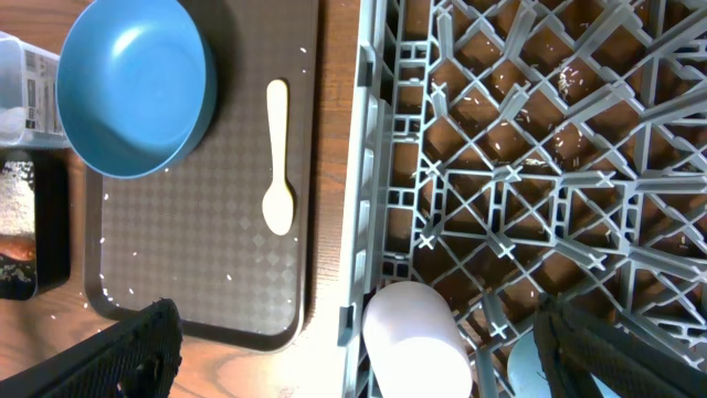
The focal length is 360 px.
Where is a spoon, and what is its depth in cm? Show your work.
Location: (278, 203)
Endpoints: (277, 80), (277, 234)
Span in pixels = 234 - 80 = 154 px
Actual span ≈ 16.2 cm
Depth = focal length * actual span / span in pixels = 360 * 16.2 / 154 = 37.9 cm
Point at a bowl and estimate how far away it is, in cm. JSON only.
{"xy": [136, 76], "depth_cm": 42.9}
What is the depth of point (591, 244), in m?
0.294
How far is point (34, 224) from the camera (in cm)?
42.8
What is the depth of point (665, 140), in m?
0.275
